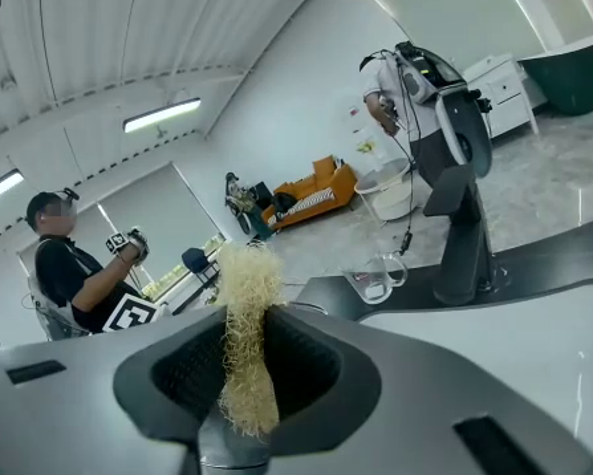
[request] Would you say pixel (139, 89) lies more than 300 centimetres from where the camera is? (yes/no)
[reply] No
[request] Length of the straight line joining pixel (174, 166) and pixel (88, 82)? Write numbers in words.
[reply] Two hundred sixty-three centimetres
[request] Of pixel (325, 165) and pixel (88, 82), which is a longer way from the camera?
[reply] Pixel (325, 165)
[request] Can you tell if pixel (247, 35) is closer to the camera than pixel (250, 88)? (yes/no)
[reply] Yes
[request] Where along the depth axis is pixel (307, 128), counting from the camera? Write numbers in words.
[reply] Two hundred eighty-seven centimetres
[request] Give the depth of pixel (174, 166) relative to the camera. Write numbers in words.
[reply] Three hundred forty-five centimetres
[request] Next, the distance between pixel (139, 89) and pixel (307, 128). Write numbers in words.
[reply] Two hundred forty centimetres
